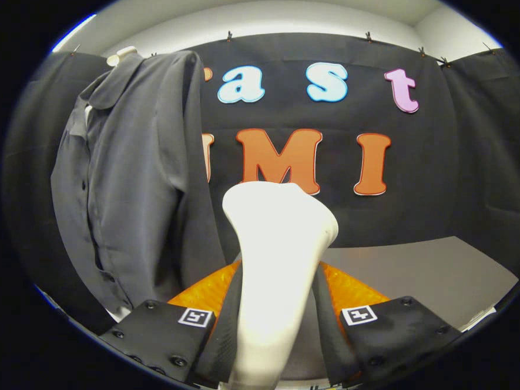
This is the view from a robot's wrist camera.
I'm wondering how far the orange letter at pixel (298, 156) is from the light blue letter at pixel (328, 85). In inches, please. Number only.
17.4
